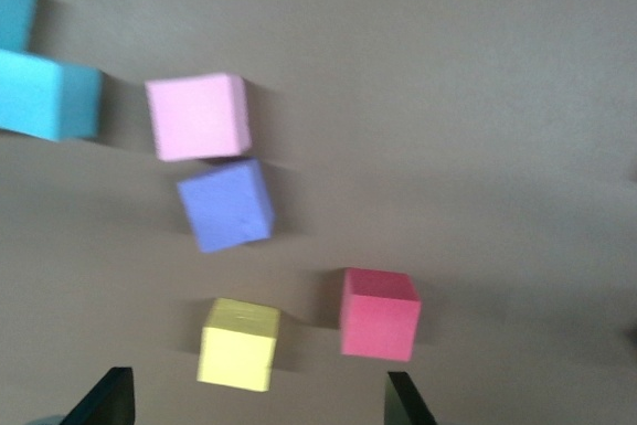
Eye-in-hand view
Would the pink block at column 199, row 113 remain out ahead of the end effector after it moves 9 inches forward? nope
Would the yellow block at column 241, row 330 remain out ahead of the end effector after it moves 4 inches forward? yep
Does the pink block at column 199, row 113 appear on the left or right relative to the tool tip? left
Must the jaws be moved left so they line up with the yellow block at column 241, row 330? yep
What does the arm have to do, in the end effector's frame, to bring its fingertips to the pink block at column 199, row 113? 2.2 inches to the left, 5.4 inches up and 6.9 inches forward
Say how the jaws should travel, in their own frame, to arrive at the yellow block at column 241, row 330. 1.2 inches to the left, 1.8 inches down and 8.6 inches forward
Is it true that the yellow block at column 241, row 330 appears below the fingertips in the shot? nope
